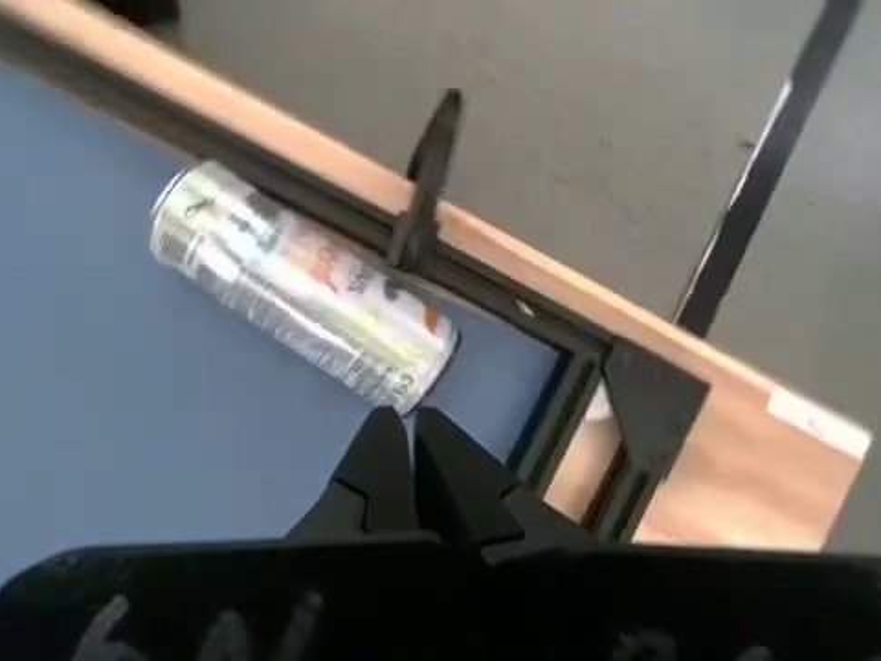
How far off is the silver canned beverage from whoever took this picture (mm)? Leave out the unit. 261
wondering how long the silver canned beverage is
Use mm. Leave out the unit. 149
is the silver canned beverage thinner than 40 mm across No.
